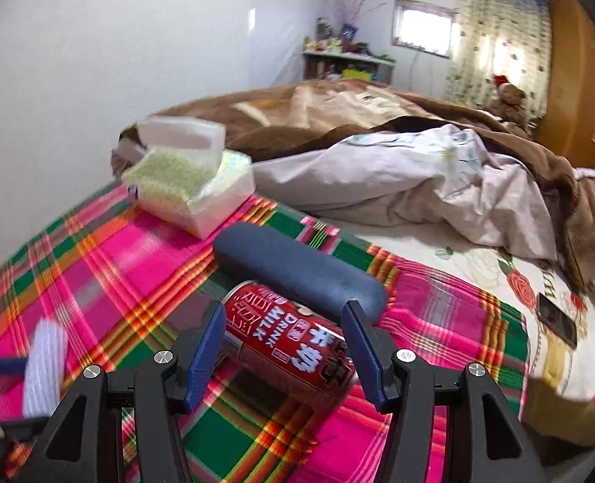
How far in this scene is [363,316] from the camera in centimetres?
10.4

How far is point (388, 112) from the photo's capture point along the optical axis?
0.885 metres

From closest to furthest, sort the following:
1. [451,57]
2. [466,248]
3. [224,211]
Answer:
[224,211], [466,248], [451,57]

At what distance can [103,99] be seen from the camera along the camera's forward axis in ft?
2.635

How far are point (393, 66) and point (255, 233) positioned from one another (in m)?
2.403

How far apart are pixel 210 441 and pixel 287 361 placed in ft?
0.260

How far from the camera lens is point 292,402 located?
14.1 centimetres

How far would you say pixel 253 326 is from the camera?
13.1cm

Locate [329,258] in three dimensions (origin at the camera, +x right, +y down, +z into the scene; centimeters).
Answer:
(2.5, 1.3, 20.0)

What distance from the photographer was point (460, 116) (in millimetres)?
926

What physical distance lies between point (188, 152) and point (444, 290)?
10.90 inches

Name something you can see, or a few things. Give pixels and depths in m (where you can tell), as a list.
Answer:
- red milk-drink can [287, 334]: 0.128 m
- phone [557, 325]
- roll [44, 367]
- dark blue case [299, 275]: 0.185 m

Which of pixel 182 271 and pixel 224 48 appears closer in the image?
pixel 182 271

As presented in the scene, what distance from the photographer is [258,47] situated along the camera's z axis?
1415 mm

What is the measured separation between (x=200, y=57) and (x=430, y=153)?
1.413 metres

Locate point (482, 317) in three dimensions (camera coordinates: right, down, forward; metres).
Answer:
(0.175, 0.069, 0.186)

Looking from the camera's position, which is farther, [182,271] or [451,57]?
[451,57]

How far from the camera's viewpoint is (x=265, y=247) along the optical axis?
8.03 inches
